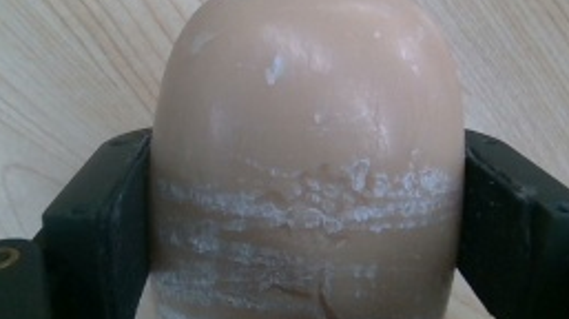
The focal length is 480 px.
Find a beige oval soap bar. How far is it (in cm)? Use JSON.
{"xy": [308, 136], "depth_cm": 7.4}
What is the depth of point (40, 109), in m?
0.152
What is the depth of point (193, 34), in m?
0.082
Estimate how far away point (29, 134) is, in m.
0.153
